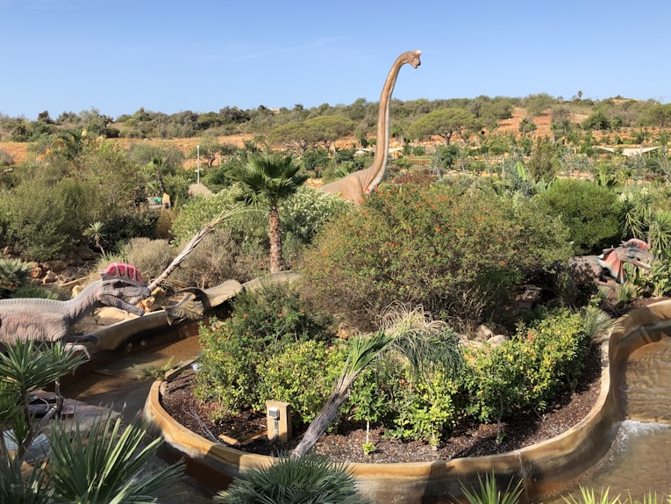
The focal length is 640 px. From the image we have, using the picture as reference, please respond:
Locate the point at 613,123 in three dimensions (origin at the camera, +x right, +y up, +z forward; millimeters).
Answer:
(26588, 12277, 60345)

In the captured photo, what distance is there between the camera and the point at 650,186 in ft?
75.0

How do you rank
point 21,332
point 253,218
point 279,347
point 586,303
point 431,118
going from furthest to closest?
point 431,118, point 253,218, point 586,303, point 279,347, point 21,332

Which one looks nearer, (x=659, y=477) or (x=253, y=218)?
(x=659, y=477)

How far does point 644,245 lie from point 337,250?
1012 centimetres

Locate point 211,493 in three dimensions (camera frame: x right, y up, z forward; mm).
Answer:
(-1405, -2749, 7198)

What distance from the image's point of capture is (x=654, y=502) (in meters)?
3.39

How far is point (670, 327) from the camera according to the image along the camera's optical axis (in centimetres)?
1414

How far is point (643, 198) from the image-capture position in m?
18.9

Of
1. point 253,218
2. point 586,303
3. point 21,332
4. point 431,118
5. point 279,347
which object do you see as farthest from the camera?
point 431,118

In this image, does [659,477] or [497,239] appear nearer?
[659,477]

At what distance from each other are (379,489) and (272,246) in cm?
824

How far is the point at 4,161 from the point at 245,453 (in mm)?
40624

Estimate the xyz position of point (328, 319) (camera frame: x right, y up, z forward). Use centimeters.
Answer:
(-10, -102, 959)

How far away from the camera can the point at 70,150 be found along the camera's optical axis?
24.5 m

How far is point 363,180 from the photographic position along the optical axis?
16199 millimetres

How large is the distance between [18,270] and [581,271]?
39.3 ft

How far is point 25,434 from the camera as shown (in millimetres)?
4750

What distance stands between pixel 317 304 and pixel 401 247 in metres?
1.57

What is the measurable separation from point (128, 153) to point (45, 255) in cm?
2632

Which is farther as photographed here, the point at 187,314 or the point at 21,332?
the point at 187,314

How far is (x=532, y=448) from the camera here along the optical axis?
7361 mm

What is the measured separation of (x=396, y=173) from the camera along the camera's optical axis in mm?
35174
